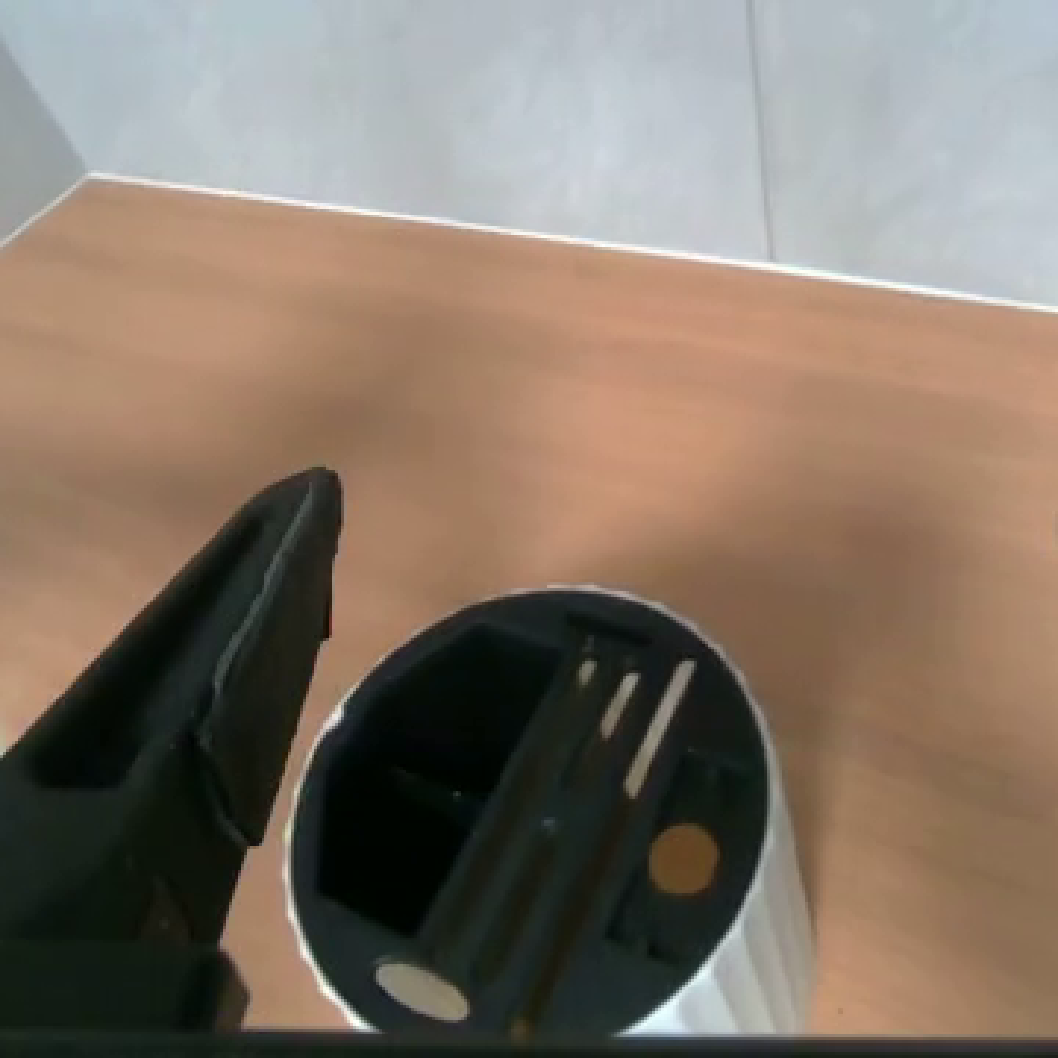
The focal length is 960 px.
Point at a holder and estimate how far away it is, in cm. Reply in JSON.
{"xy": [539, 853], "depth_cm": 27.8}
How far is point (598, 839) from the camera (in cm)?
27.9
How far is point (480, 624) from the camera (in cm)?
32.6
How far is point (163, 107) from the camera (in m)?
0.886
